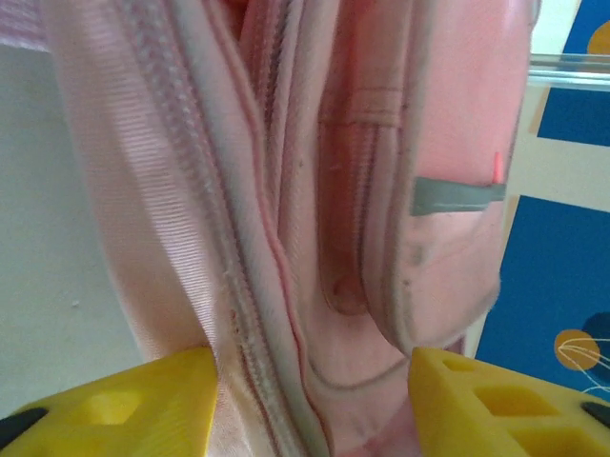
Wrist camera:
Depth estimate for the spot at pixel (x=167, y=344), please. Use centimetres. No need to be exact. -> 9
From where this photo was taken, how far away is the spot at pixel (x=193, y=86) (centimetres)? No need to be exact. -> 6
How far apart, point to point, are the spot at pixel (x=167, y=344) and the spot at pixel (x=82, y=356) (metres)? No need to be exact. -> 0.04
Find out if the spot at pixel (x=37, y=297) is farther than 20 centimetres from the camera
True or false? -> False.
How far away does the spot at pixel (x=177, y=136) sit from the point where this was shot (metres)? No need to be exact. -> 0.07
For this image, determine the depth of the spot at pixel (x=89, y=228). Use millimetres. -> 99
